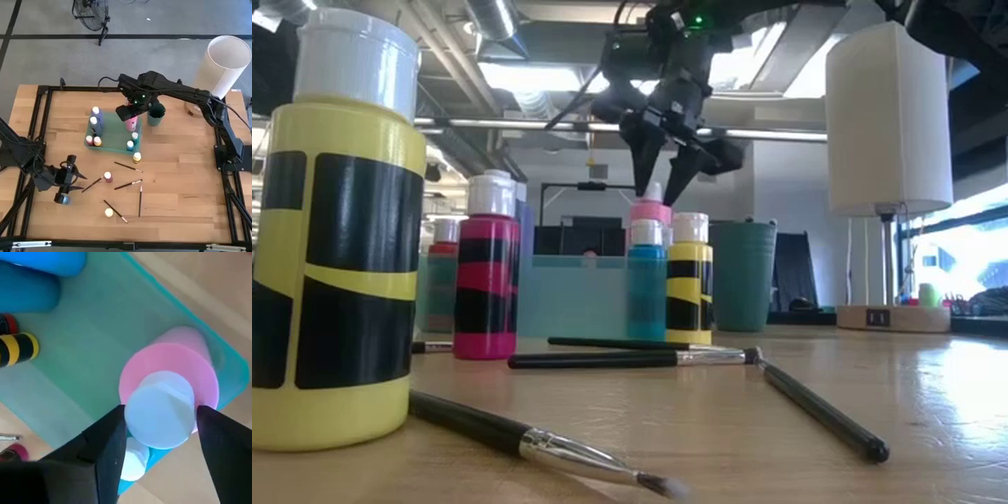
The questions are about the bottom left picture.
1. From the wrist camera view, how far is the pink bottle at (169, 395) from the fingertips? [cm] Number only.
1.7
